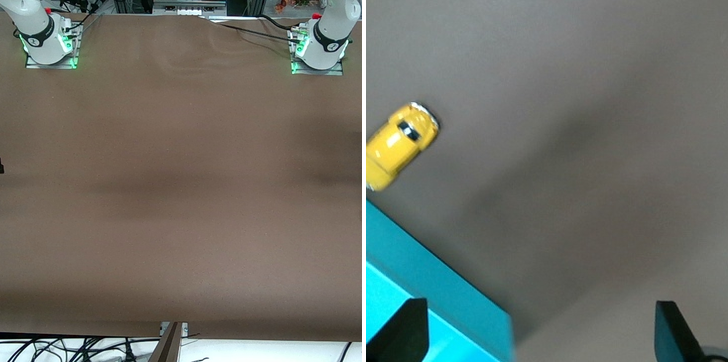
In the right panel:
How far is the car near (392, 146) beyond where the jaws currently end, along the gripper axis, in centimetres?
24.1 cm
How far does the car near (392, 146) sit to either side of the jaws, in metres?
left: 0.173 m
